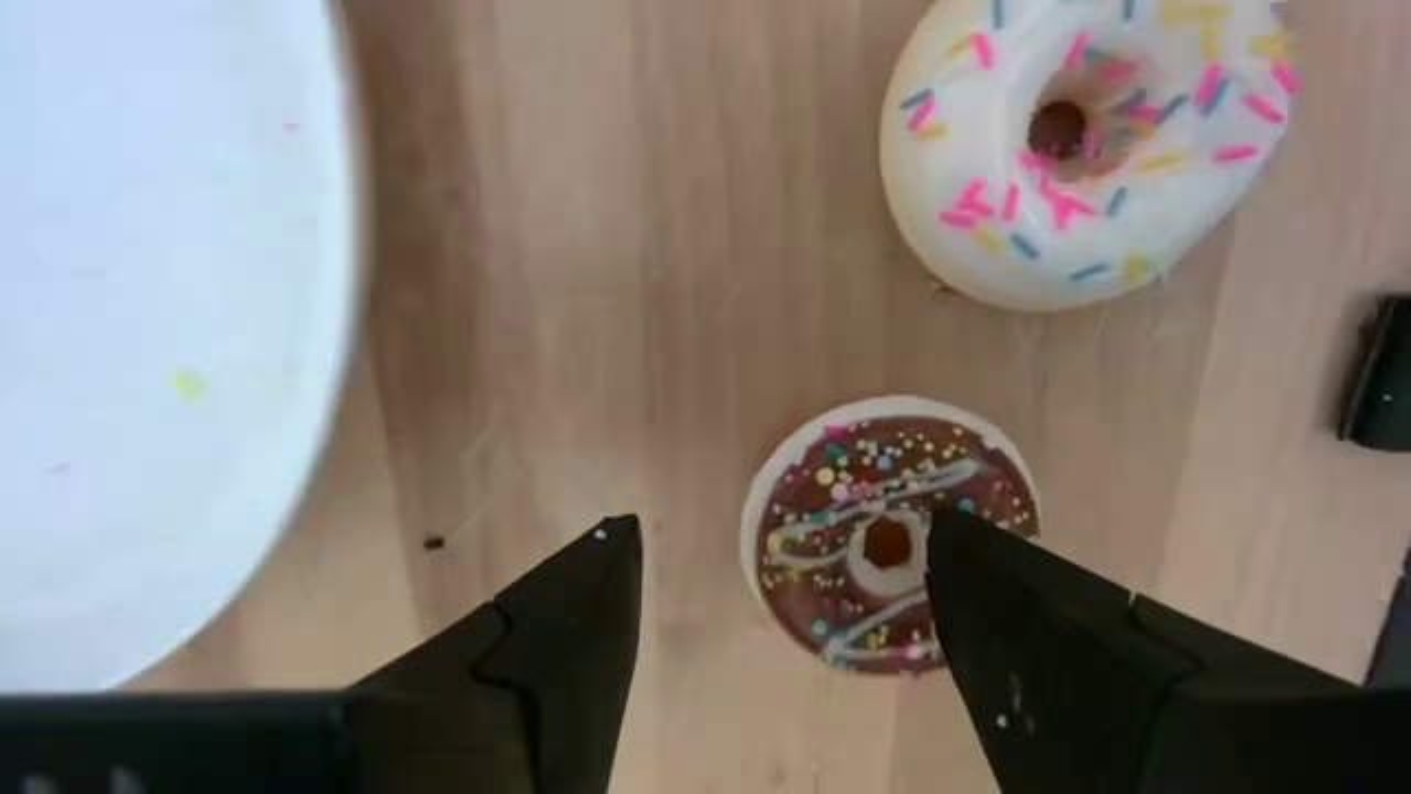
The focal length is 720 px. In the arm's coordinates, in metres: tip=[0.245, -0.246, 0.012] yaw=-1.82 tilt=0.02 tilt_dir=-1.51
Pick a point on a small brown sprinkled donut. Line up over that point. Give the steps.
Small brown sprinkled donut: pixel (885, 541)
Spot straight below the gripper: (777, 526)
Gap right in the picture: about 0.017 m
Gap up in the picture: about -0.003 m
Picture right, in the arm's axes = (cos(yaw), sin(yaw)) = (cos(-1.82), sin(-1.82)) = (-0.247, -0.969)
Picture up, in the arm's axes = (-sin(yaw), cos(yaw)) = (0.969, -0.247)
Move = gap right * picture right + gap up * picture up = 0.017 * (-0.247, -0.969) + (-0.003) * (0.969, -0.247) = (-0.007, -0.016) m
Goal = tip + move = (0.245, -0.246) + (-0.007, -0.016) = (0.238, -0.262) m
Length of the move = sqrt((-0.007)^2 + (-0.016)^2) = 0.017 m
Lined up before the move (within 0.02 m)? 0.017 < 0.02, so yes
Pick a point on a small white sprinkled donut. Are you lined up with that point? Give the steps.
Small white sprinkled donut: pixel (1083, 133)
Spot straight below the gripper: (777, 526)
Gap right in the picture: about 0.044 m
Gap up in the picture: about 0.057 m
Picture right, in the arm's axes = (cos(yaw), sin(yaw)) = (cos(-1.82), sin(-1.82)) = (-0.247, -0.969)
Picture up, in the arm's axes = (-sin(yaw), cos(yaw)) = (0.969, -0.247)
Move = gap right * picture right + gap up * picture up = 0.044 * (-0.247, -0.969) + 0.057 * (0.969, -0.247) = (0.044, -0.057) m
Goal = tip + move = (0.245, -0.246) + (0.044, -0.057) = (0.289, -0.303) m
Length of the move = sqrt(0.044^2 + (-0.057)^2) = 0.072 m
Lined up (within 0.02 m)? 0.072 >= 0.02, so no
